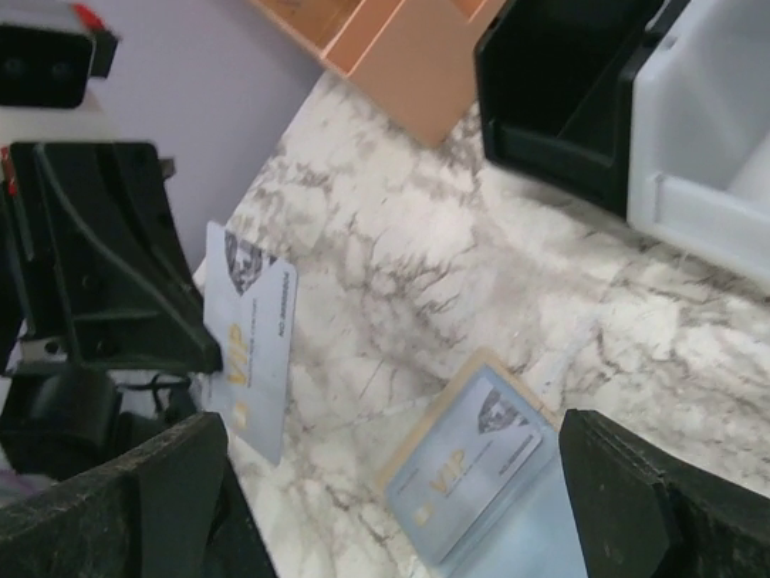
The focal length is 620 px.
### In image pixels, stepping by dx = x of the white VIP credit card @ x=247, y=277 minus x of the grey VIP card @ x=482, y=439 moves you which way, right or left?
left

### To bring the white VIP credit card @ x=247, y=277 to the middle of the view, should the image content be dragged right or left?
right

